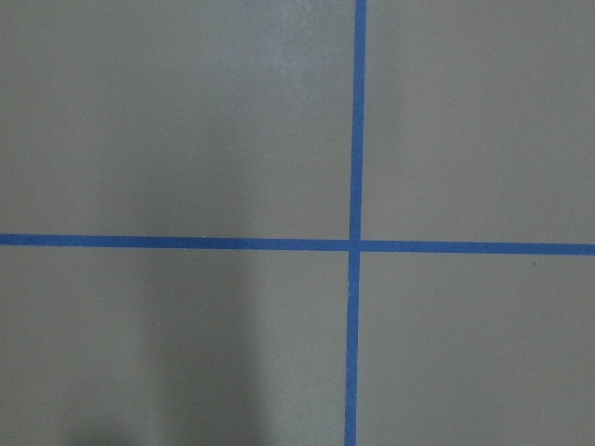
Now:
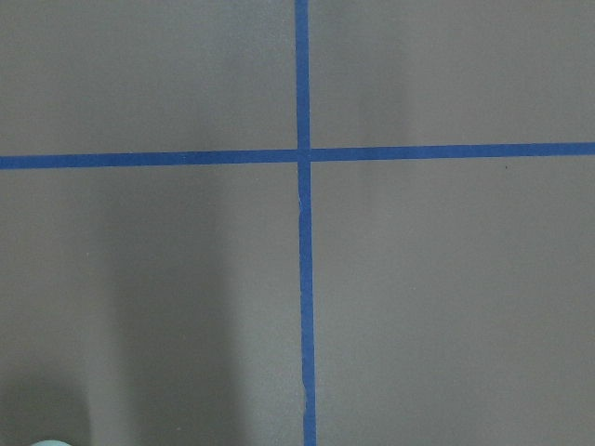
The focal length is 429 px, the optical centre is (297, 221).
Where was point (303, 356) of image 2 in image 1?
[346, 426]
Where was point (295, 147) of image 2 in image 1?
[346, 238]
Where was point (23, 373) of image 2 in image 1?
[93, 429]
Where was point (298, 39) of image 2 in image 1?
[354, 144]
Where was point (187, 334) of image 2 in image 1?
[242, 401]
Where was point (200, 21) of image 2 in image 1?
[270, 126]
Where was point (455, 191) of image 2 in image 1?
[488, 283]
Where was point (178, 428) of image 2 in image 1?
out of view
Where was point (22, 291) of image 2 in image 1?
[98, 353]
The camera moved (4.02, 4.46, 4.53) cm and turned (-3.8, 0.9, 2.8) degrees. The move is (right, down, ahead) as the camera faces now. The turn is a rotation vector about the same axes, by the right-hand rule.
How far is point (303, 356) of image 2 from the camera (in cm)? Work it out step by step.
Match in image 1: (346, 426)
Lens distortion: small
Corrected for the turn = (346, 426) rotated by (3.8, -0.9, -2.8) degrees = (347, 389)
Disparity in x = 347 - 303 = 44 px
Pixels from centre = 347 - 297 = 50 px
Depth = (focal length * move right - pixels from centre * move ahead) / disparity = (429 * 4.02 - 50 * 4.53) / 44 = (1724.58 - 226.5) / 44 = 1498.08 / 44 = 34.0 cm
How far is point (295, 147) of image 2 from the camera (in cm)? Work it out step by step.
Match in image 1: (346, 238)
Lens distortion: small
Corrected for the turn = (346, 238) rotated by (3.8, -0.9, -2.8) degrees = (339, 207)
Disparity in y = 207 - 147 = 60 px
Pixels from centre = 207 - 221 = -14 px
Depth = (focal length * move down - pixels from centre * move ahead) / disparity = (429 * 4.46 - (-14) * 4.53) / 60 = (1913.34 - (-63.42)) / 60 = 1976.76 / 60 = 32.9 cm
